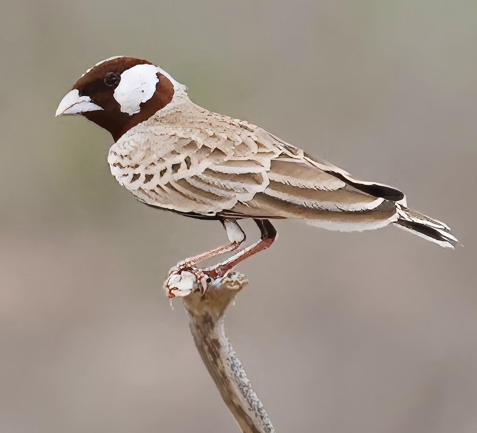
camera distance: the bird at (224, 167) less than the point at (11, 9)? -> Yes
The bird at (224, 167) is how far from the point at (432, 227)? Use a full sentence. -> As the crow flies, the point at (432, 227) to the bird at (224, 167) is 61 mm.
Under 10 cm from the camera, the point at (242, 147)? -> No
